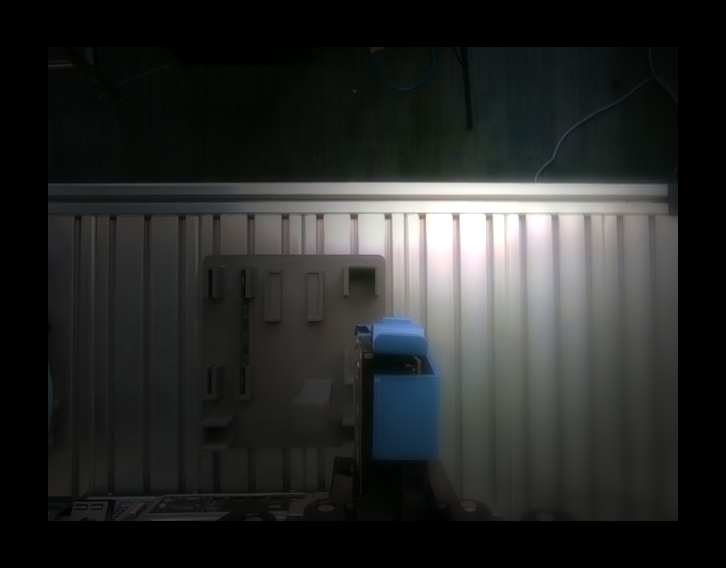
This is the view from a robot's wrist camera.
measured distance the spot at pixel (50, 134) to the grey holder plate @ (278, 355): 53 in
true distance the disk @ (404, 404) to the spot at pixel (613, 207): 20 in
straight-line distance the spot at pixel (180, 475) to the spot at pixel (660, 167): 63 in
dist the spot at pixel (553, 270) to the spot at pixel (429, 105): 40 in
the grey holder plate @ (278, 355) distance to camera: 19 in
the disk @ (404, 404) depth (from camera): 5 in
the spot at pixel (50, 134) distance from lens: 52 in
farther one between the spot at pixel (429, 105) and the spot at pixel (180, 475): The spot at pixel (429, 105)
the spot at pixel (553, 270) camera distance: 20 in
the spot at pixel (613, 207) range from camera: 20 in
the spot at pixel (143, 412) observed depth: 19 in
